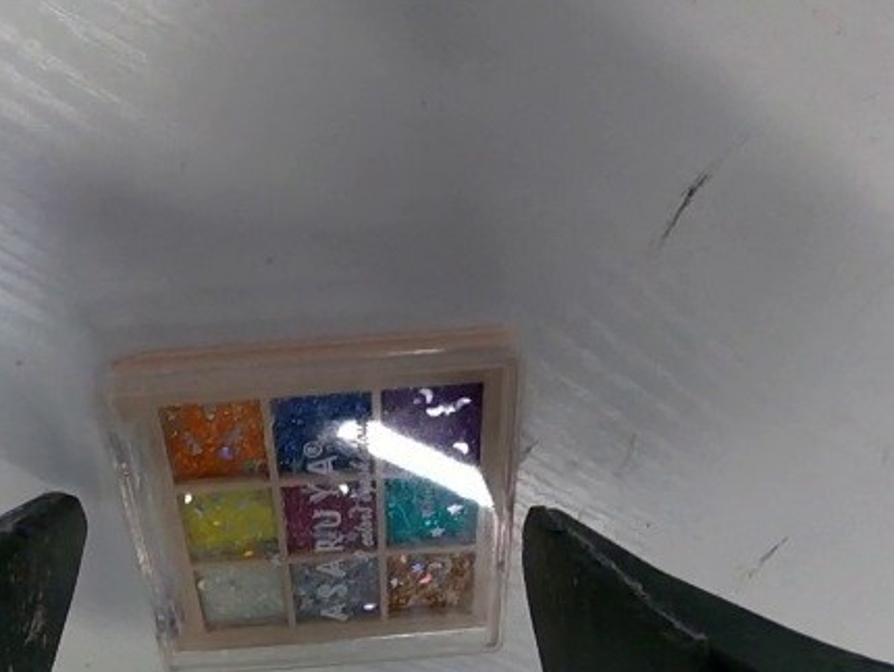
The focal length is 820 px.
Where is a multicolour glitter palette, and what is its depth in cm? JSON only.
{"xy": [319, 487], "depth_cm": 15.6}
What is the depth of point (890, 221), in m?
0.135
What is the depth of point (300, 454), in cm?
15.2
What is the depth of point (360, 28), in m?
0.116
